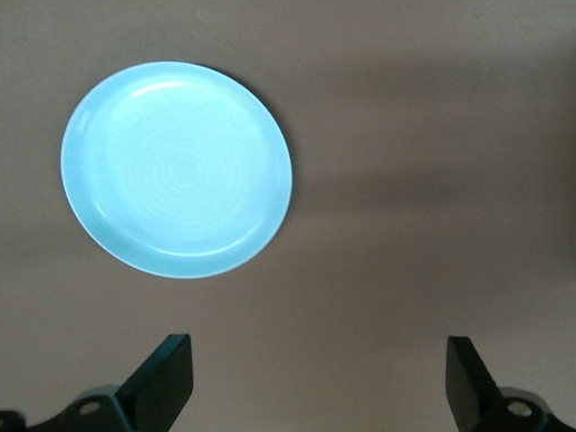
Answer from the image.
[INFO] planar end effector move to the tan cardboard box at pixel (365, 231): no tan cardboard box in this image
